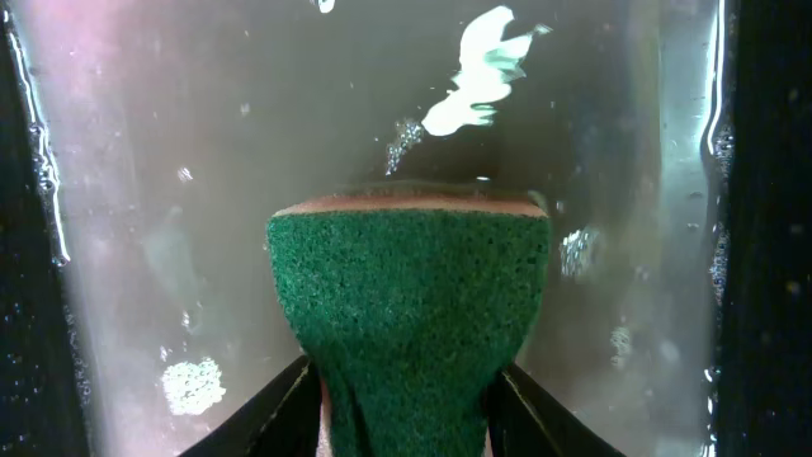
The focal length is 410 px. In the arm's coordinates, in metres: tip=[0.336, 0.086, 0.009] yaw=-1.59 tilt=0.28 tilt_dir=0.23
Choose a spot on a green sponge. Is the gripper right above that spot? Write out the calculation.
Green sponge: at (410, 284)
Spot straight below the gripper: (401, 378)
Gap right in the picture: about 0.003 m
Gap up in the picture: about 0.026 m
Picture right, in the arm's axes = (cos(yaw), sin(yaw)) = (cos(-1.59), sin(-1.59)) = (-0.019, -1.000)
Picture up, in the arm's axes = (-sin(yaw), cos(yaw)) = (1.000, -0.019)
Move = gap right * picture right + gap up * picture up = 0.003 * (-0.019, -1.000) + 0.026 * (1.000, -0.019) = (0.026, -0.003) m
Goal = tip + move = (0.336, 0.086) + (0.026, -0.003) = (0.362, 0.083) m
Length of the move = sqrt(0.026^2 + (-0.003)^2) = 0.026 m
Lined up (within 0.02 m)? 0.026 >= 0.02, so no
